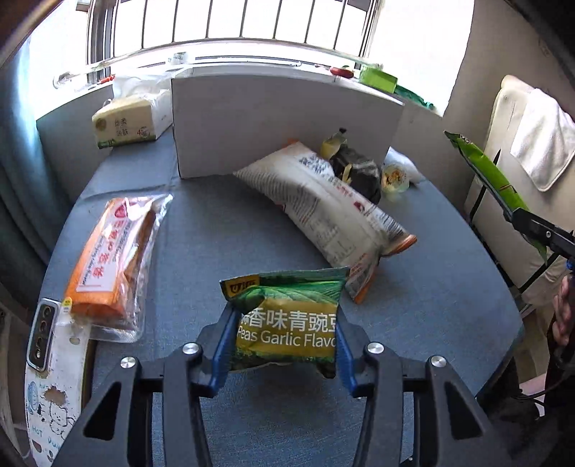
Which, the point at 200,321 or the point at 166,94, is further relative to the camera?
the point at 166,94

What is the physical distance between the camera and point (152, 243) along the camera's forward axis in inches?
6.31

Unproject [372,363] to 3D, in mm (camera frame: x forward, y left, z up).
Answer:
(68, -32, -42)

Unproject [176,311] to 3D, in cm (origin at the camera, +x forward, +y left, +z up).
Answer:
(13.4, 7.3, -4.2)

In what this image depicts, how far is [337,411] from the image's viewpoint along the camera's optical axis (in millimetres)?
107

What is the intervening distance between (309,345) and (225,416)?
70mm

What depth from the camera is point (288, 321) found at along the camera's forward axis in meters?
0.10

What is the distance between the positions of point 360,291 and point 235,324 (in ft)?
0.34

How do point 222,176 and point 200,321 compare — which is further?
point 222,176

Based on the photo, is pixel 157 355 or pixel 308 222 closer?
pixel 157 355

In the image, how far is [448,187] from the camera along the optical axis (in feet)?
2.50

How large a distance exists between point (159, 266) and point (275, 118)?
0.602 feet

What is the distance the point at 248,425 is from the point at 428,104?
89.2 centimetres

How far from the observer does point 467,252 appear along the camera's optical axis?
229 mm

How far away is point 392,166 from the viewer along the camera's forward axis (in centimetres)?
26.6

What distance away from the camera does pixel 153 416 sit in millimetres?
86

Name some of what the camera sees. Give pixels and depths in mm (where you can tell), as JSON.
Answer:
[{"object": "small round cup", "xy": [394, 177], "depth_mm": 264}, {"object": "tissue pack", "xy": [132, 120], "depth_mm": 254}, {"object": "worktop", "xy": [431, 305], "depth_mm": 167}, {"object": "large white snack bag", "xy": [323, 212], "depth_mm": 154}, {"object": "white open box", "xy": [283, 125], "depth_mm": 215}, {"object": "phone", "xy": [43, 334]}]

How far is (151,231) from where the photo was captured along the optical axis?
166 millimetres
